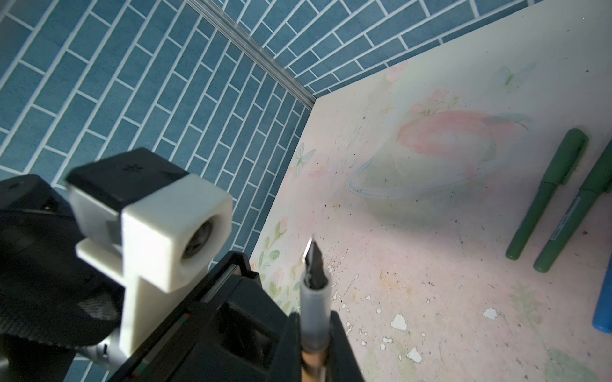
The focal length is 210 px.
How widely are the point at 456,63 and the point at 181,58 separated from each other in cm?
62.5

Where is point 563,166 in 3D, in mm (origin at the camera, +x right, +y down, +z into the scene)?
(252, -33, 215)

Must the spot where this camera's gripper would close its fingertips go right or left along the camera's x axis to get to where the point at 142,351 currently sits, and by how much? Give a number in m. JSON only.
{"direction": "left", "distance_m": 0.074}

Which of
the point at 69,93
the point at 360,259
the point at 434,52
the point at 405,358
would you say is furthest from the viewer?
the point at 69,93

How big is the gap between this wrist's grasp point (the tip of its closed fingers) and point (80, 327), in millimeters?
112

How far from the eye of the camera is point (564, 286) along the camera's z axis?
19.2 centimetres

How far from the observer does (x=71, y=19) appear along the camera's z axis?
0.444 metres

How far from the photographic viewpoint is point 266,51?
64.4 cm

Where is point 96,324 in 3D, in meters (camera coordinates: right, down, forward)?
(-0.108, 0.058, 0.108)

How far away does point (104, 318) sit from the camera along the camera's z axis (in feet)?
0.364

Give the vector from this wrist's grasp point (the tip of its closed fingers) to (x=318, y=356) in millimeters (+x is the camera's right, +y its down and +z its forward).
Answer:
(3, 3, -15)

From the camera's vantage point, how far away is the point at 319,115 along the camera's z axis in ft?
2.196

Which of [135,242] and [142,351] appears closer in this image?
[135,242]

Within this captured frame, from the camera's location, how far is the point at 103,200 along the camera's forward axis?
0.209 feet

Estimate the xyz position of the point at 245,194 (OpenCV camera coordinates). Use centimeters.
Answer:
(-21.0, -1.7, 69.1)

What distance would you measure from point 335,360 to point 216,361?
5.6cm

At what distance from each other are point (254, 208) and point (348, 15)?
0.539 meters

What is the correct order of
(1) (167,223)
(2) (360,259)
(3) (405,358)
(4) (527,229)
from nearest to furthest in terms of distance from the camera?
(1) (167,223)
(4) (527,229)
(3) (405,358)
(2) (360,259)

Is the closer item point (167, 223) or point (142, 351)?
point (167, 223)

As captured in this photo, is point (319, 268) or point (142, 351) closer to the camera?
point (319, 268)

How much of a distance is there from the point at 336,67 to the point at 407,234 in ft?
1.567

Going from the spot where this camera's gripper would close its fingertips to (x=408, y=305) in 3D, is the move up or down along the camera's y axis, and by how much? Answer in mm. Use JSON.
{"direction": "down", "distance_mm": 78}

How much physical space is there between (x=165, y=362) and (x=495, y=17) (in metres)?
0.553

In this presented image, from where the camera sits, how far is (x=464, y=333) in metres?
0.230

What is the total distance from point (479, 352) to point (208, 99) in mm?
723

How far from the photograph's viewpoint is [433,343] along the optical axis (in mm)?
248

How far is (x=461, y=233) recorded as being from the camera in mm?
267
